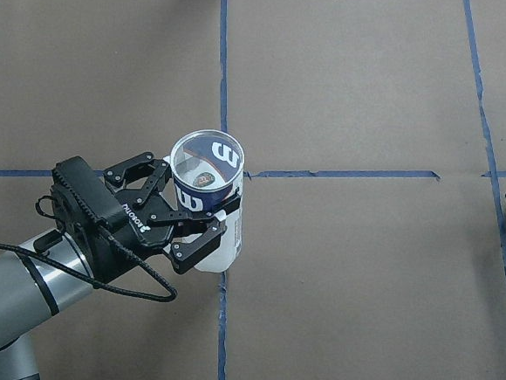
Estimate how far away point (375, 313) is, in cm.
82.3
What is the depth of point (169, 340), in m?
0.81
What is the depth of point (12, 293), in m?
0.54
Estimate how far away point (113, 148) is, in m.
0.91
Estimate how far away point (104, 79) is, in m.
0.95
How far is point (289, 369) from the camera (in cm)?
79.5
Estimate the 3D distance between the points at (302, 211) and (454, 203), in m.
0.22
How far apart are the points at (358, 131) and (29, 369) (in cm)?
57.9
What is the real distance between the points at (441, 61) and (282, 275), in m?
0.44
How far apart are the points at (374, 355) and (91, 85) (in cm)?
58.5
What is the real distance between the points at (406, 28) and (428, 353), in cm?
52.8
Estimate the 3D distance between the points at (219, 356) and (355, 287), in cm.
20.9
